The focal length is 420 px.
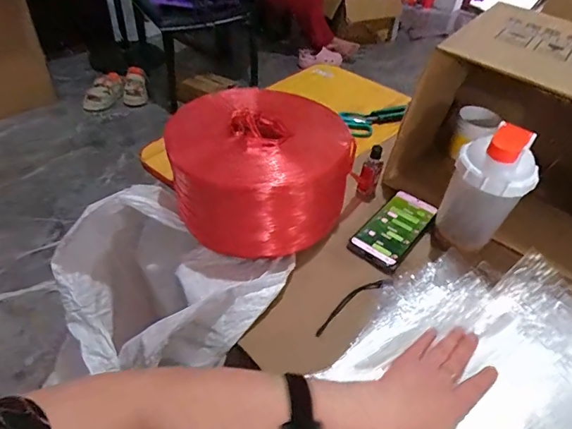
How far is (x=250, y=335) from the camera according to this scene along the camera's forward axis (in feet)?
1.653

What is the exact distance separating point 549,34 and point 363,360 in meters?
0.557

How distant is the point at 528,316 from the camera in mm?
511

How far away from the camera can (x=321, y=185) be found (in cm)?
54.5

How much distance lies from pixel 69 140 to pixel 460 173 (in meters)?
1.620

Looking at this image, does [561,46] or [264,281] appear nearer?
[264,281]

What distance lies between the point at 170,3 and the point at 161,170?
101.1 cm

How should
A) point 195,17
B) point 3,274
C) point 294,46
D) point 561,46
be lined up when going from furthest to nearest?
point 294,46 > point 195,17 > point 3,274 > point 561,46

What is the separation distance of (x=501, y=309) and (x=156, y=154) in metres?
0.594

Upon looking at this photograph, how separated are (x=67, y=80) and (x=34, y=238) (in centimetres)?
89.8

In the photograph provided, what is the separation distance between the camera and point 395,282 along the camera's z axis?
22.83 inches

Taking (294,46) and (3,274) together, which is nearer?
(3,274)

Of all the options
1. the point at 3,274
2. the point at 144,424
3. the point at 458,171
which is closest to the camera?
the point at 144,424

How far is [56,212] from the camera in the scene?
1567 mm

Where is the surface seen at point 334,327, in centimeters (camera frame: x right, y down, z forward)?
(6.0, 14.0, 52.0)

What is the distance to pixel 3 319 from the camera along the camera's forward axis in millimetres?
1292

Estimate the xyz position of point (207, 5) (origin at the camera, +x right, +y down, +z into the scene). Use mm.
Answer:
(-308, -820, 1645)

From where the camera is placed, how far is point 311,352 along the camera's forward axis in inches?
19.77

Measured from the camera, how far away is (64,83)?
6.593 feet

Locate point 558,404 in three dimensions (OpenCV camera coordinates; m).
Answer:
(0.288, 0.200, 0.442)

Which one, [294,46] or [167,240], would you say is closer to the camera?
[167,240]

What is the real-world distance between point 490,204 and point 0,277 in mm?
1387

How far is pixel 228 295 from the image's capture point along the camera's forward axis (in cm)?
50.5
